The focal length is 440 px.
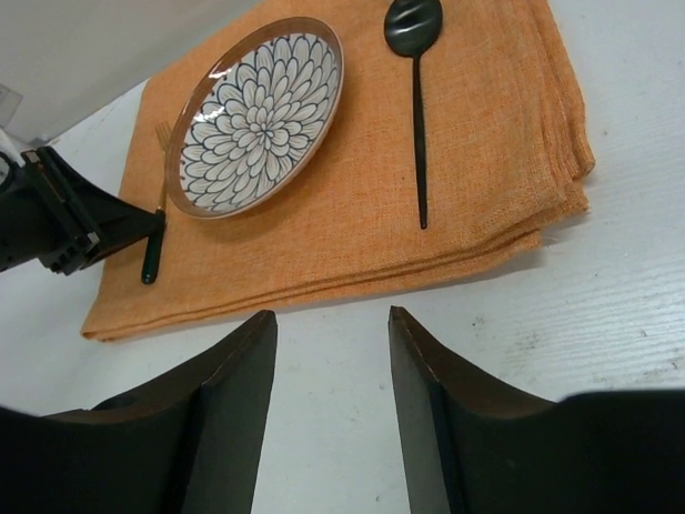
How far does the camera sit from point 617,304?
223mm

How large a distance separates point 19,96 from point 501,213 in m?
0.795

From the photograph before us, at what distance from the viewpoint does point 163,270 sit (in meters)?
0.422

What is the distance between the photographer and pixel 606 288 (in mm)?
228

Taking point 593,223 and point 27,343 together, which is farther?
point 27,343

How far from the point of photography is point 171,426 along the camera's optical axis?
0.201 ft

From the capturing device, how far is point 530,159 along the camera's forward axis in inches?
9.31

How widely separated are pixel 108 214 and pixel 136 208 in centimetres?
3.2

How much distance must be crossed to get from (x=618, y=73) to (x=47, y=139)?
88.1cm

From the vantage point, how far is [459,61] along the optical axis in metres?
0.322

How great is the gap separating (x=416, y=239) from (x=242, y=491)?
205 millimetres

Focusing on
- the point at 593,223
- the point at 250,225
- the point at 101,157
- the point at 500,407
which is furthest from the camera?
the point at 101,157

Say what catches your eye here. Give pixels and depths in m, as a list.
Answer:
- cloth (356,215): 0.314 m

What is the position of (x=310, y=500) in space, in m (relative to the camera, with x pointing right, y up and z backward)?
(-0.020, -0.153, -0.272)

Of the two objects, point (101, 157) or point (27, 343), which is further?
point (101, 157)

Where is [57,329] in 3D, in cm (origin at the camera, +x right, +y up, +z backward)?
(-33.7, -8.5, -51.6)

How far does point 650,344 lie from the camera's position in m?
0.209

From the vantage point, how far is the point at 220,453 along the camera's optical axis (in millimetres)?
83
